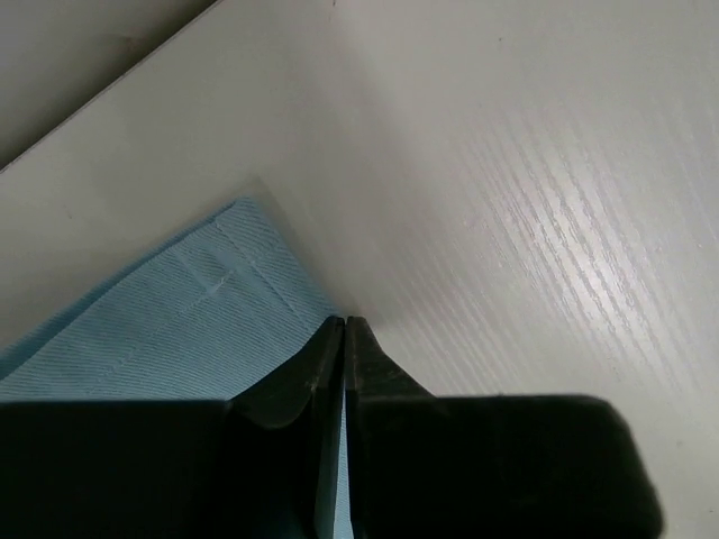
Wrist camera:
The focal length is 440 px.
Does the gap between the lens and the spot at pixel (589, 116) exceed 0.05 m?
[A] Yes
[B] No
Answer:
[A] Yes
